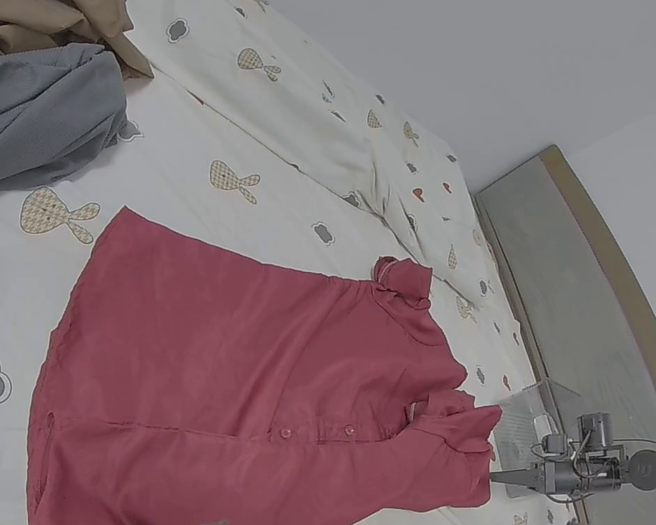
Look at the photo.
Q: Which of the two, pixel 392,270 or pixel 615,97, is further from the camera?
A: pixel 615,97
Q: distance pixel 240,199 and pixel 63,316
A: 300 mm
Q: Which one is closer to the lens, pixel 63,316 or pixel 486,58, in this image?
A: pixel 63,316
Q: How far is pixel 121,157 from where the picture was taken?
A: 435 mm
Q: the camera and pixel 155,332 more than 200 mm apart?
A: yep
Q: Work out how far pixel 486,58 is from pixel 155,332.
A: 1217 mm
